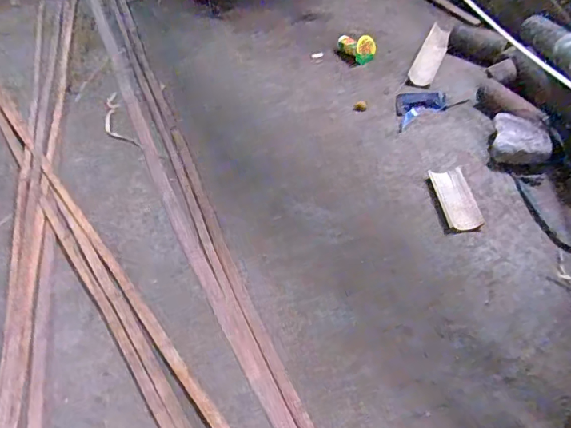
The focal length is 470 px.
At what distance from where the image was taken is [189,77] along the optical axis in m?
1.38

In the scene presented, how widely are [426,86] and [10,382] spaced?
1.10m

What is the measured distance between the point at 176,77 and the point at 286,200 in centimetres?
58.1

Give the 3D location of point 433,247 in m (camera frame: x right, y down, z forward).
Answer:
(0.286, 0.066, 0.887)

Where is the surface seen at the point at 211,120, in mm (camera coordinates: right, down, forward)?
(-189, -241, 1219)

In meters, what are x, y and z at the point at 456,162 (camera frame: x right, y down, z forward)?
(0.377, -0.113, 1.017)

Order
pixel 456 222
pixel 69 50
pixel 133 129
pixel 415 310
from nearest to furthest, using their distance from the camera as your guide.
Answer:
pixel 415 310 → pixel 456 222 → pixel 133 129 → pixel 69 50

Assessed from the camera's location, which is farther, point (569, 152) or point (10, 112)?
point (10, 112)

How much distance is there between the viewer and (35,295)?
863 millimetres

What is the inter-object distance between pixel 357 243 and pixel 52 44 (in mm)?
1213

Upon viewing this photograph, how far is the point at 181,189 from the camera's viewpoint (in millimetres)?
1024

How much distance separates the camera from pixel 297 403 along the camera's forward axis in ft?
2.28

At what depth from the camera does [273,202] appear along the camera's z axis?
1.03 m

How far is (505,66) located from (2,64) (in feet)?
4.68

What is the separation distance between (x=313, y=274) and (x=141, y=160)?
1.673 ft

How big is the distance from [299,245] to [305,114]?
485 millimetres

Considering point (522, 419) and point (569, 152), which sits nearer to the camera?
point (522, 419)

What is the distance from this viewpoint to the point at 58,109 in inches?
50.37

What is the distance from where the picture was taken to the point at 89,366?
2.498ft

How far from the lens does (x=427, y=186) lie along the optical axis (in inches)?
38.99

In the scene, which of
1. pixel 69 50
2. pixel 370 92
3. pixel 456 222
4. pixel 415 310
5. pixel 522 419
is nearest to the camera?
pixel 522 419

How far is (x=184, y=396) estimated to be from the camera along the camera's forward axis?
713 millimetres
